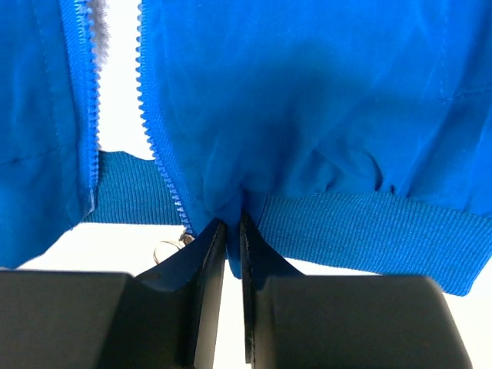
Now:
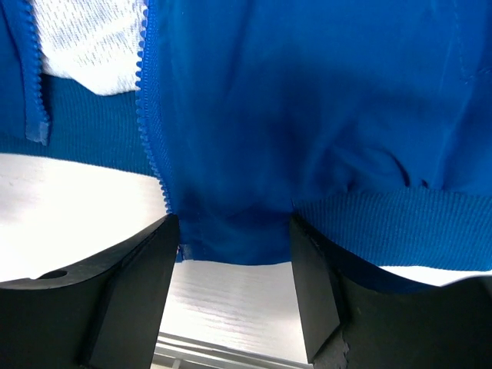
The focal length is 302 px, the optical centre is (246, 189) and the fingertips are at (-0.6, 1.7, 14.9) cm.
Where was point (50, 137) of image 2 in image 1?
[97, 202]
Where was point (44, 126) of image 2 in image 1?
[92, 193]
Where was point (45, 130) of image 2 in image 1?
[93, 195]
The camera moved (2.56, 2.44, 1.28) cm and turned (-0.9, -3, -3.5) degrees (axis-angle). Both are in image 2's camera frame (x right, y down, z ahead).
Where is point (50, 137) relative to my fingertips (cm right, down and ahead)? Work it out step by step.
Same point in image 1: (97, 202)
Lens distortion: small
With the camera's turn undone = (97, 202) rotated by (0.9, 3, 3.5) degrees = (116, 189)
Parallax in x = 116 - 50 = 66 px
Pixels from centre = 116 - 246 = -130 px
Depth = (focal length × move right - pixels from centre × move ahead) / parallax = (302 × 2.56 - (-130) × 1.28) / 66 = (773.12 - (-166.4)) / 66 = 939.52 / 66 = 14.2 cm
Right of the camera = (x - centre x) × depth / focal length = (50 - 246) × 14.2 / 302 = -9.2 cm
Down from the camera = (y - centre y) × depth / focal length = (137 - 189) × 14.2 / 302 = -2.4 cm
Offset = (right, down, depth) - fingertips = (-9.2, -2.4, 14.2) - (-0.6, 1.7, 14.9) = (-8.6, -4.1, -0.7) cm
Between the fingers? no
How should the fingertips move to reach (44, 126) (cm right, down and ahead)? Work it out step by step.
Same point in image 1: (92, 193)
Lens distortion: small
With the camera's turn undone = (92, 193) rotated by (0.9, 3, 3.5) degrees = (112, 180)
Parallax in x = 112 - 44 = 68 px
Pixels from centre = 112 - 246 = -134 px
Depth = (focal length × move right - pixels from centre × move ahead) / parallax = (302 × 2.56 - (-134) × 1.28) / 68 = (773.12 - (-171.52)) / 68 = 944.64 / 68 = 13.9 cm
Right of the camera = (x - centre x) × depth / focal length = (44 - 246) × 13.9 / 302 = -9.3 cm
Down from the camera = (y - centre y) × depth / focal length = (126 - 189) × 13.9 / 302 = -2.9 cm
Offset = (right, down, depth) - fingertips = (-9.3, -2.9, 13.9) - (-0.6, 1.7, 14.9) = (-8.7, -4.6, -1.0) cm
Between the fingers? no
